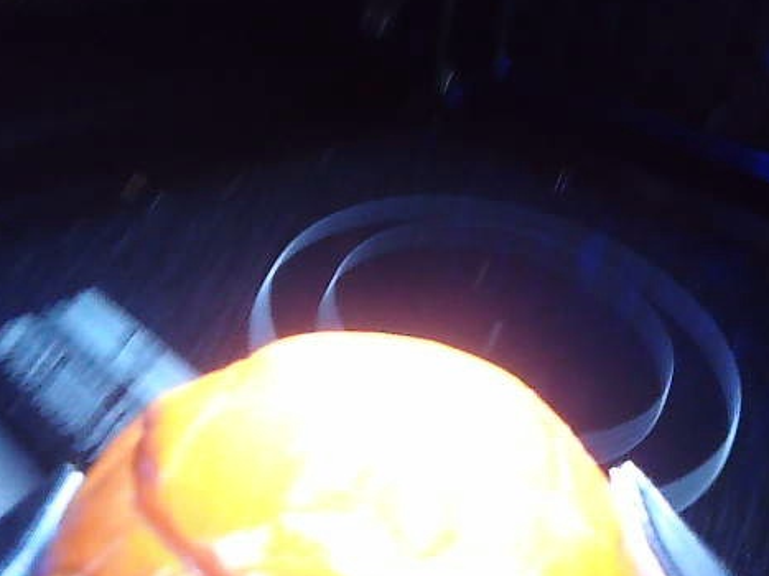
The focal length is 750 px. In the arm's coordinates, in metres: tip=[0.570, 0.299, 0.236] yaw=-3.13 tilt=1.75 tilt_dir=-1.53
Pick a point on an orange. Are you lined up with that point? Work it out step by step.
Orange: at (361, 468)
Spot straight below the gripper: (349, 476)
Offset right in the image ≈ 0.000 m
Offset up in the image ≈ -0.018 m
Image right, in the arm's axes = (cos(yaw), sin(yaw)) = (cos(-3.13), sin(-3.13)) = (-1.000, -0.012)
Image up, in the arm's axes = (-sin(yaw), cos(yaw)) = (0.012, -1.000)
Move = offset right × image right + offset up × image up = 0.000 × (-1.000, -0.012) + (-0.018) × (0.012, -1.000) = (0.000, 0.018) m
Target = tip + move = (0.570, 0.299) + (0.000, 0.018) = (0.570, 0.317) m
Length of the move = √(0.000² + 0.018²) = 0.018 m
Lined up (within 0.02 m)? 0.018 < 0.02, so yes
